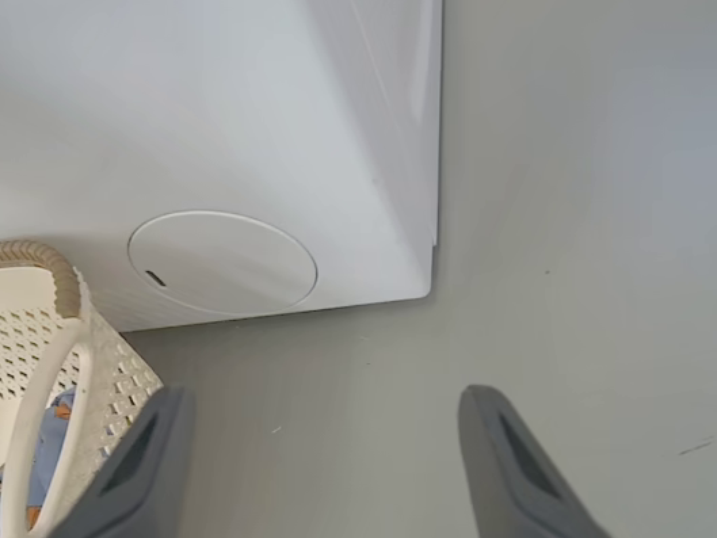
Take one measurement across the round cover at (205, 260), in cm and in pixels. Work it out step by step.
Real span ≈ 10.7 cm
Opposite edges: (128, 242), (315, 286)
Span in pixels = √((315 - 128)² + (286 - 242)²) = 192 px
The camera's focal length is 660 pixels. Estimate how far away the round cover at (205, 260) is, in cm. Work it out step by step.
Depth = focal length · real span / span in pixels = 660 · 10.7 / 192 = 36.8 cm
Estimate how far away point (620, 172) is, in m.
0.396
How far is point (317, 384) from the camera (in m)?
0.406
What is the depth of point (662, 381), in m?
0.328
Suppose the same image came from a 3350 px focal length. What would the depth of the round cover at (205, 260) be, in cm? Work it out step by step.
Depth = focal length · real span / span in pixels = 3350 · 10.7 / 192 = 186.7 cm
